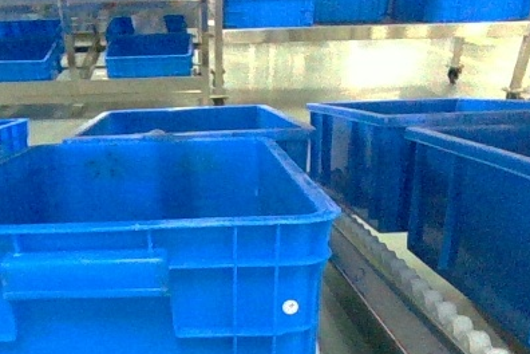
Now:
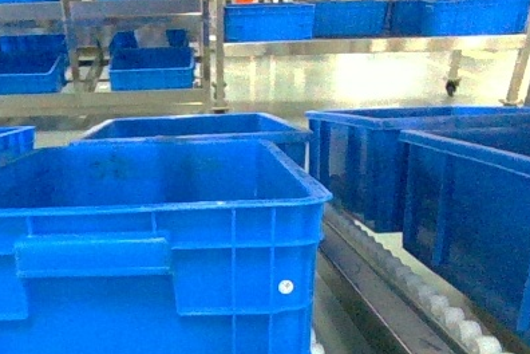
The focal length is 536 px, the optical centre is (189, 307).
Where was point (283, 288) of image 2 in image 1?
[287, 309]
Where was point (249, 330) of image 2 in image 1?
[251, 352]
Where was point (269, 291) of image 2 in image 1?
[273, 312]
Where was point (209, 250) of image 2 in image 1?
[209, 269]
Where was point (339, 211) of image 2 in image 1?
[341, 208]
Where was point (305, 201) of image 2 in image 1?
[312, 218]
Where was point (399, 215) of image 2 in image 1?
[404, 214]
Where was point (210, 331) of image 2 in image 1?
[210, 353]
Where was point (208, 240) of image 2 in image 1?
[207, 259]
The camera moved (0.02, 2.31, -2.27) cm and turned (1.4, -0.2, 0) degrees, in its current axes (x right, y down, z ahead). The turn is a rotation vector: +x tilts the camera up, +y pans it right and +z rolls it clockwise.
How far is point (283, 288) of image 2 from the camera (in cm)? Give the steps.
Match in image 1: (287, 309)
Lens distortion: small
With the camera's turn undone = (287, 309) rotated by (-1.4, 0.2, 0) degrees = (289, 322)
Disparity in y = 322 − 288 = 34 px
Pixels from centre = 322 − 307 = 15 px
Depth = (focal length × move down − pixels from centre × move ahead) ÷ disparity = (536 × 2.31 − 15 × (-2.27)) ÷ 34 = (1238.16 − (-34.05)) ÷ 34 = 1272.21 ÷ 34 = 37.4 cm
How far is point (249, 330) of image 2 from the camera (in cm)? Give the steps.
Match in image 1: (251, 352)
Lens distortion: small
With the camera's turn undone = (251, 352) rotated by (-1.4, 0.2, 0) degrees = (253, 365)
Disparity in y = 365 − 330 = 35 px
Pixels from centre = 365 − 307 = 58 px
Depth = (focal length × move down − pixels from centre × move ahead) ÷ disparity = (536 × 2.31 − 58 × (-2.27)) ÷ 35 = (1238.16 − (-131.66)) ÷ 35 = 1369.82 ÷ 35 = 39.1 cm
